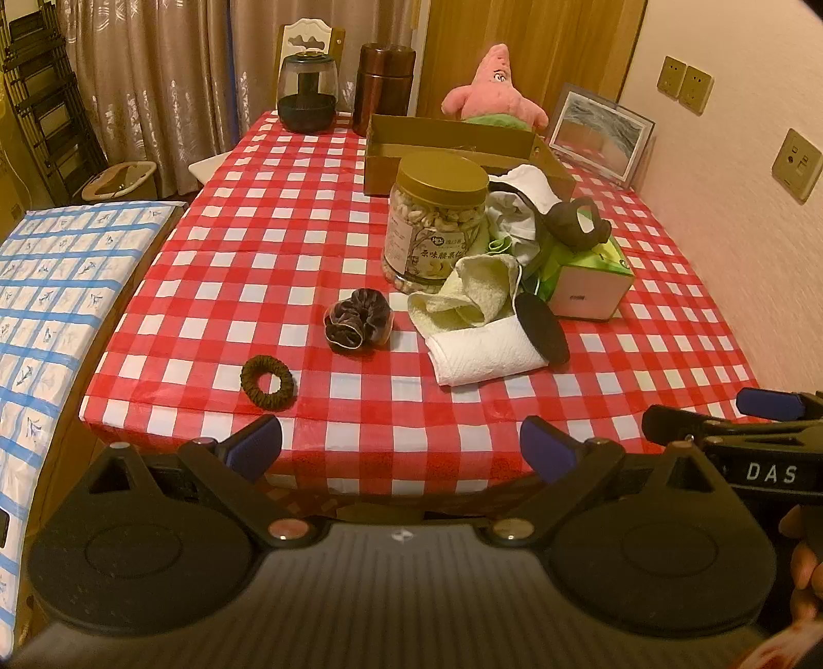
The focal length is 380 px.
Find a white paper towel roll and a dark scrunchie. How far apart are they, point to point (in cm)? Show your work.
White paper towel roll: at (498, 349), depth ≈ 34.5 cm
Dark scrunchie: at (261, 365), depth ≈ 32.6 cm
Offset across the image ≈ 21.5 cm
Depth offset = 34.5 - 32.6 = 1.9 cm
Total distance = √(offset across the image² + depth offset²) = √(21.5² + 1.9²) = 21.6 cm
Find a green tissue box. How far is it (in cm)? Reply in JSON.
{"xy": [587, 284], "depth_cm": 37.5}
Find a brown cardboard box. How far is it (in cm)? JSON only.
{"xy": [493, 147], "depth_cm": 69.4}
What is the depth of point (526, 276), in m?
0.410
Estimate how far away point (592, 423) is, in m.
0.327
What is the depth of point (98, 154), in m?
1.529
